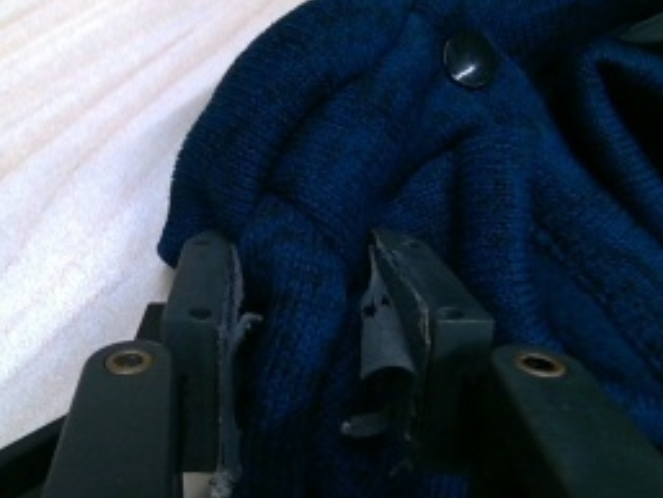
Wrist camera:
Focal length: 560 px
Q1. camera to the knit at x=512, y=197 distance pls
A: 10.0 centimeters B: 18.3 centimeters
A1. A

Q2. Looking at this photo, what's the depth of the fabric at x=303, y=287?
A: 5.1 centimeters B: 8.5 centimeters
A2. B

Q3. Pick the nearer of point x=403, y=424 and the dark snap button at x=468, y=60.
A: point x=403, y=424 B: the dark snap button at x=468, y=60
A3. A

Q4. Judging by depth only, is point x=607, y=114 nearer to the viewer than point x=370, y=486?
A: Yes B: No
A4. B

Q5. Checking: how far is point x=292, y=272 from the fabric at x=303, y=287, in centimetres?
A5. 0.3 centimeters

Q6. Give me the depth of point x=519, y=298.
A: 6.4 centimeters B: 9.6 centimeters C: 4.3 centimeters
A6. B

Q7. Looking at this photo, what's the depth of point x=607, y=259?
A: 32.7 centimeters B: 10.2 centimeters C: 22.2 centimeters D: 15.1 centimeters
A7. B

